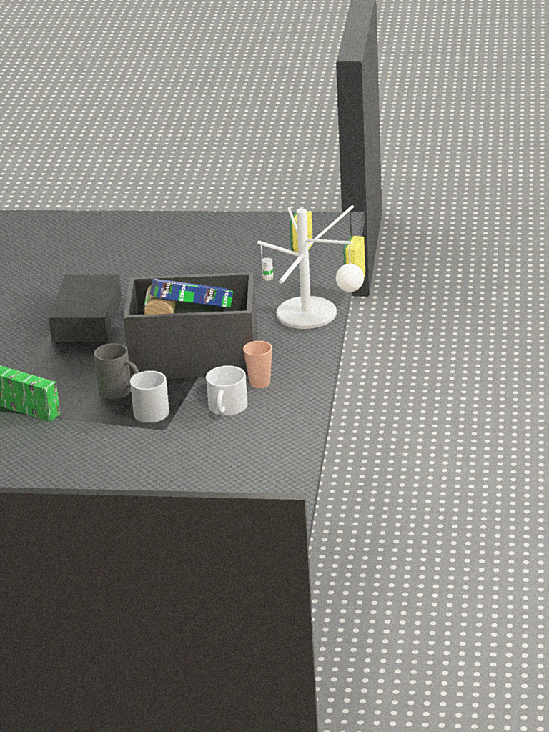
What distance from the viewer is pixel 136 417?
4.61m

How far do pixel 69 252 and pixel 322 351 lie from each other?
87.9 centimetres

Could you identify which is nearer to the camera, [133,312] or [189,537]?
[189,537]

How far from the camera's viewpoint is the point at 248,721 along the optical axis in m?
4.33

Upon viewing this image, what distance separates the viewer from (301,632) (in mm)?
4188

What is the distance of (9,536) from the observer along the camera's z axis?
4146 mm

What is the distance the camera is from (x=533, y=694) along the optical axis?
4.80 m

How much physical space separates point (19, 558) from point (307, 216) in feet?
4.17

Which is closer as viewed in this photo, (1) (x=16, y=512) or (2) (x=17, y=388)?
(1) (x=16, y=512)

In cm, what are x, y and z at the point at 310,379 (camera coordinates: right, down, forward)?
(8.5, 3.3, 472.5)

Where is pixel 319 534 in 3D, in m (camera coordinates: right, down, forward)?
(0.122, 0.454, 5.410)

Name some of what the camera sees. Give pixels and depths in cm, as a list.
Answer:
- box [191,292]: 472.9 cm

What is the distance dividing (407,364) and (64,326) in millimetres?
1546

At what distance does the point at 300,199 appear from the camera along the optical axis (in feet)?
23.53

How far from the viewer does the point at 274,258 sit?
17.262 ft

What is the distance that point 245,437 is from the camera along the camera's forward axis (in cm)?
452.3

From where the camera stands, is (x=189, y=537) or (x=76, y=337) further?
(x=76, y=337)

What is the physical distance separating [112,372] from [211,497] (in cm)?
71.5
